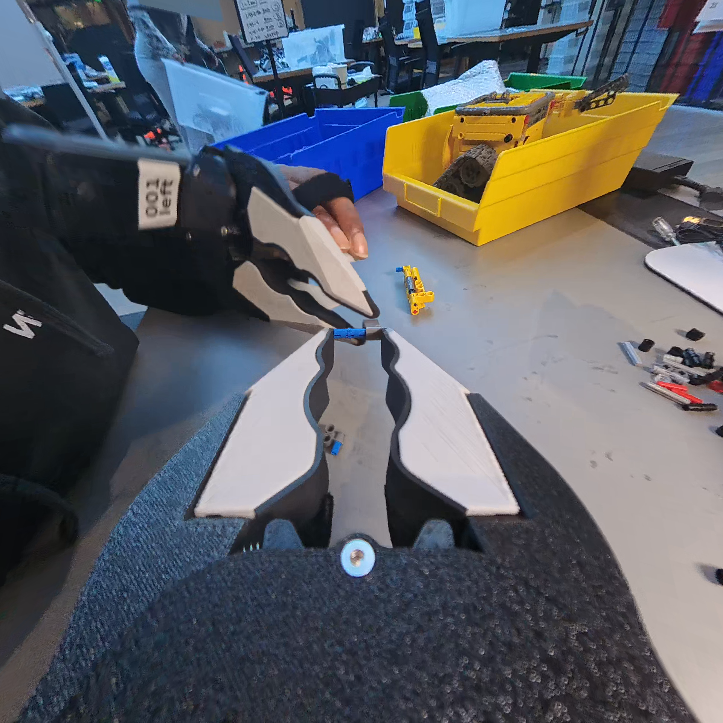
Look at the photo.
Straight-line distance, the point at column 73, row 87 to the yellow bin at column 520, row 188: 284.6 centimeters.
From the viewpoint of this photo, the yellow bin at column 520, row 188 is 33.9 centimeters away.
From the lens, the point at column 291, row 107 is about 241.6 centimeters away.
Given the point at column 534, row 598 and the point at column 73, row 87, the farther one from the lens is the point at column 73, row 87.
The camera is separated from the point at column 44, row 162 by 13.3 centimeters.
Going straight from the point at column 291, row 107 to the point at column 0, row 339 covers 302.3 centimeters.
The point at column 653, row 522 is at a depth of 16.3 centimeters.
